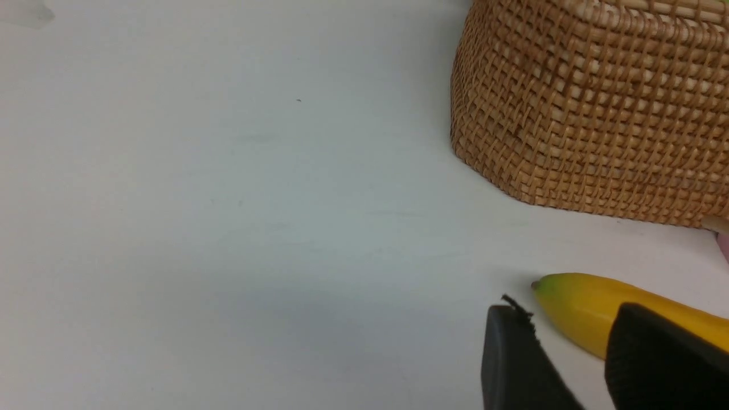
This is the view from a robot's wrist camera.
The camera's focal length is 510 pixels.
**Question:** distance from camera to the spot at (x=673, y=58) in centimetres? Tell me briefly.
**Answer:** Approximately 24.3 centimeters.

**Question:** distance from camera to the spot at (x=193, y=223) in centimetres? Tell me briefly.
**Answer:** Approximately 25.9 centimeters.

**Question:** distance from camera to the spot at (x=473, y=300) in centimetres? Tell me briefly.
**Answer:** Approximately 25.1 centimeters.

**Question:** distance from camera to the spot at (x=528, y=337) in centimetres? Tell me briefly.
**Answer:** Approximately 9.8 centimeters.

**Question:** distance from camera to the spot at (x=303, y=157) in centimetres? Tell me briefly.
**Answer:** Approximately 30.6 centimeters.

